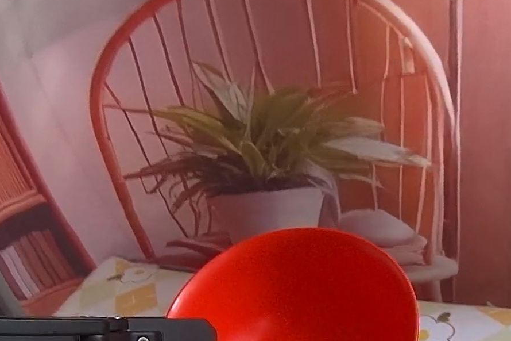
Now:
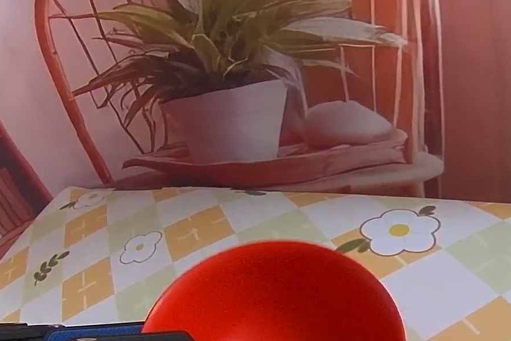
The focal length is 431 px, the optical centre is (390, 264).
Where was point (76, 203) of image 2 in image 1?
[122, 276]
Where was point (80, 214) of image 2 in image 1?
[129, 289]
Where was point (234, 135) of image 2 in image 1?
hidden
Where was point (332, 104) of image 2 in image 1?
[363, 211]
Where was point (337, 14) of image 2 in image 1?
[371, 136]
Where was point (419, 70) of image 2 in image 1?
[440, 187]
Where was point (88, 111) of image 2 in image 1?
[137, 194]
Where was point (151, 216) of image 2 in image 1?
hidden
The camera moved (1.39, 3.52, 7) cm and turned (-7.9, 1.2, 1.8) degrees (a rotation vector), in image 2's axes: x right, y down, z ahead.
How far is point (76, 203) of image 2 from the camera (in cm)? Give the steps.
Match in image 1: (122, 276)
Lens distortion: too large to triangulate
Depth by eye: about 42.1 cm
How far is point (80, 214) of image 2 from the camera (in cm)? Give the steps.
Match in image 1: (129, 289)
Lens distortion: too large to triangulate
Depth by eye: about 39.4 cm
